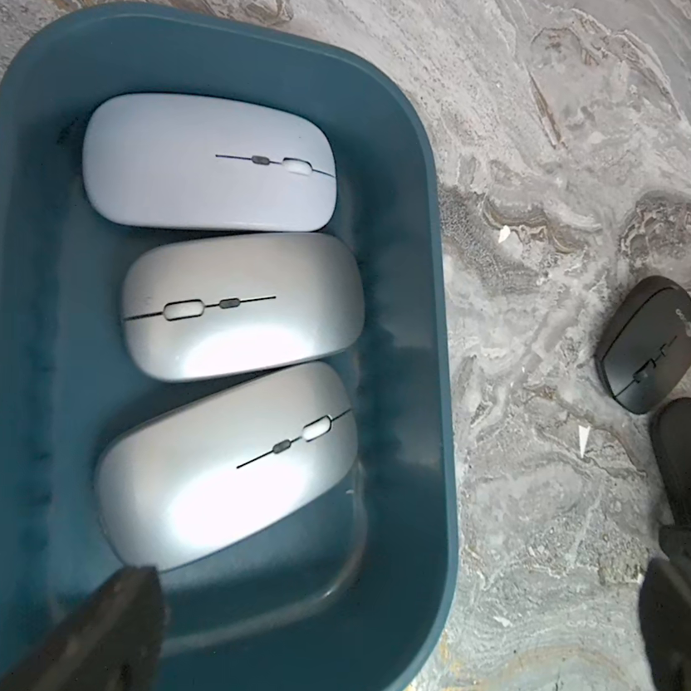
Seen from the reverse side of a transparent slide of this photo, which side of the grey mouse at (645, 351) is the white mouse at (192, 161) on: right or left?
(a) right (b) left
(a) right
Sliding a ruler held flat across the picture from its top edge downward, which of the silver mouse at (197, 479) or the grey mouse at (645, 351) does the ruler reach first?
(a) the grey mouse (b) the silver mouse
(a) the grey mouse
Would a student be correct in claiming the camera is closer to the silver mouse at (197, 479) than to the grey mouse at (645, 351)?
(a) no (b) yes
(b) yes
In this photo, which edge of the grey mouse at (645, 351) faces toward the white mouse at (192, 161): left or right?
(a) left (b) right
(a) left
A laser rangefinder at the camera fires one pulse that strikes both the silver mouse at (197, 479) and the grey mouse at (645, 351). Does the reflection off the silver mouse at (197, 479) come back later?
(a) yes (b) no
(b) no
